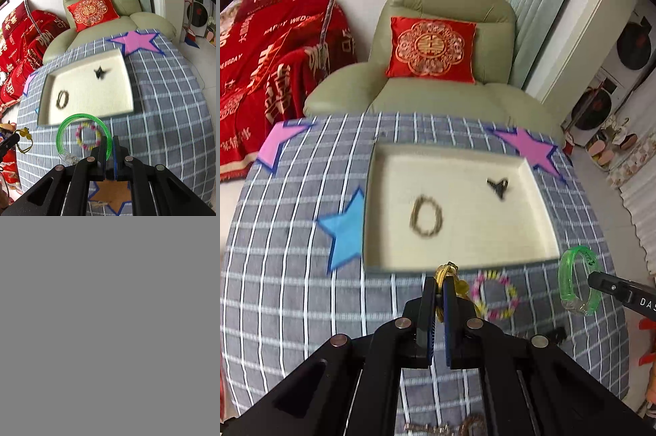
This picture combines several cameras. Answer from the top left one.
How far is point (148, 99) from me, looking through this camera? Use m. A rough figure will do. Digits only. 0.23
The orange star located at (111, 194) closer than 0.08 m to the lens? No.
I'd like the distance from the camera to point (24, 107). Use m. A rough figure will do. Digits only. 0.38
